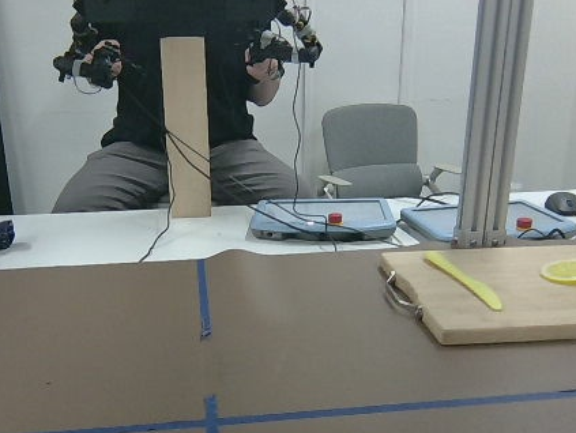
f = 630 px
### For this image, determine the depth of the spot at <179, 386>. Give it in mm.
It's 547 mm away.

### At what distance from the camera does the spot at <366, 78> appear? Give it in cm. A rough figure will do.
278 cm or so.

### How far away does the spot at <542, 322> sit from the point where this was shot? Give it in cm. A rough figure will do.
Approximately 64 cm.

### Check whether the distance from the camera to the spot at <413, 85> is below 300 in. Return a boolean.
True

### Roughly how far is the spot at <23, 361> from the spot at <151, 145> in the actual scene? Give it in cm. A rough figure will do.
My estimate is 121 cm.

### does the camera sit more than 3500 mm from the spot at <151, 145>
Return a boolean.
False

